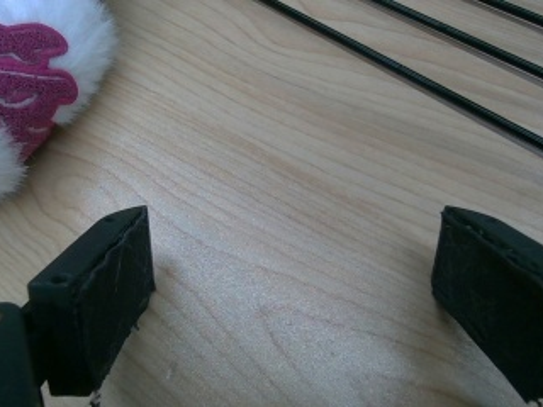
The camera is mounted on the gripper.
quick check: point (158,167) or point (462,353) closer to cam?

Point (462,353).

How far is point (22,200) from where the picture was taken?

11.5 cm.

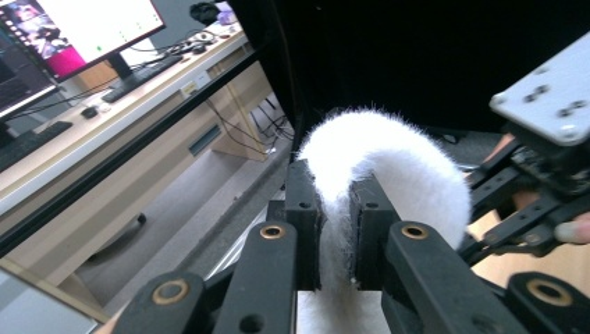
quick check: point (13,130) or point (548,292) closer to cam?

Point (548,292).

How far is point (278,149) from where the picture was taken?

197.0 cm.

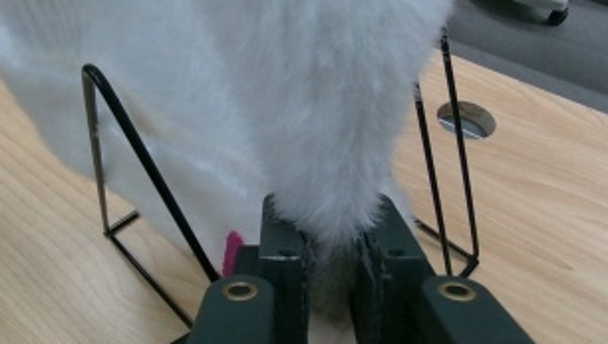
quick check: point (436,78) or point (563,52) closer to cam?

Point (436,78).

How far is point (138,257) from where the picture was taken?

27.5 cm.

